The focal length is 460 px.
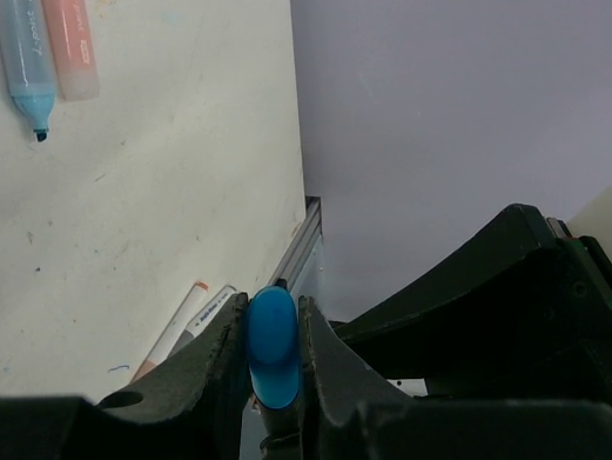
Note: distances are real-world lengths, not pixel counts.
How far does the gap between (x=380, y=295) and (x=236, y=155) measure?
1.608ft

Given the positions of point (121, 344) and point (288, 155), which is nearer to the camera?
point (121, 344)

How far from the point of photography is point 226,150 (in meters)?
0.469

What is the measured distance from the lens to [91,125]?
28.8cm

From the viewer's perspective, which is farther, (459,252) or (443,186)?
(443,186)

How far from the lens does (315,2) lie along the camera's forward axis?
619mm

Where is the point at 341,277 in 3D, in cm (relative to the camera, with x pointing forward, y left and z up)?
(88.4, -6.7, -9.0)

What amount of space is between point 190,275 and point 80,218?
0.507ft

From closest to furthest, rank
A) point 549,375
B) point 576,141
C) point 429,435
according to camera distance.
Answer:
1. point 429,435
2. point 549,375
3. point 576,141

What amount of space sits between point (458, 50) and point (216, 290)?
1.446ft

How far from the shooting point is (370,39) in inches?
24.69

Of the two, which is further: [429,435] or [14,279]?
[14,279]

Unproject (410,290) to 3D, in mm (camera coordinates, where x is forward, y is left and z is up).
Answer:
(180, -41, -23)

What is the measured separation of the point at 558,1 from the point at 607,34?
7.3 centimetres

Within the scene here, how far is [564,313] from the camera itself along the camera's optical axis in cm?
15.0

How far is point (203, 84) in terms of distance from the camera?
0.413 meters

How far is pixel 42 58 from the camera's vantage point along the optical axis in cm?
23.3

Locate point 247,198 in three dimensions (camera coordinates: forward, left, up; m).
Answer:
(0.532, 0.068, 0.037)

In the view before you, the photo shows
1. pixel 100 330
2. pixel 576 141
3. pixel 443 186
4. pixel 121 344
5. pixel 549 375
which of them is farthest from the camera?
pixel 443 186

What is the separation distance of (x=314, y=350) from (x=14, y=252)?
22.0 centimetres

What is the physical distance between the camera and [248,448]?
60.3 cm

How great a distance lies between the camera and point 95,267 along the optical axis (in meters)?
0.309

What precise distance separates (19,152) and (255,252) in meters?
0.350
